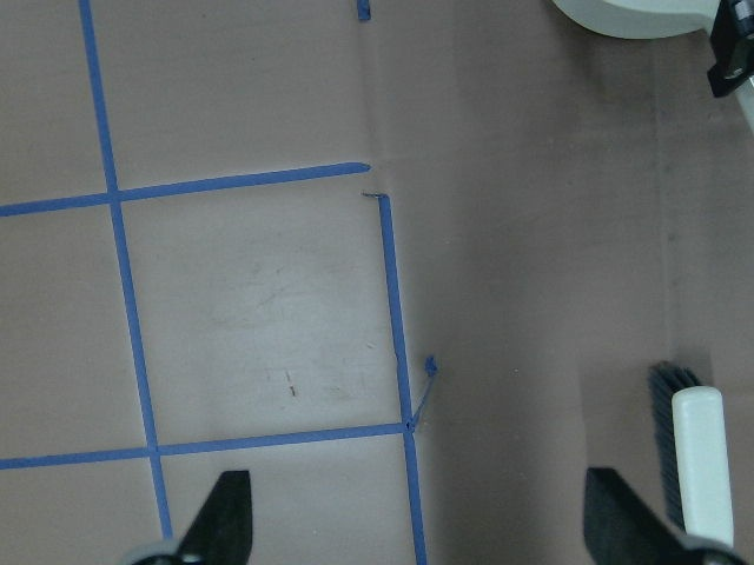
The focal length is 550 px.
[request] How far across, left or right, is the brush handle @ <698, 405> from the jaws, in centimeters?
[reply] 23.8cm to the right.
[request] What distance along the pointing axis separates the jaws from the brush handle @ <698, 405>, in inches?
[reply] 10.6in more.
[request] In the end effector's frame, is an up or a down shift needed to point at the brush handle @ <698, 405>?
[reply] Move down.
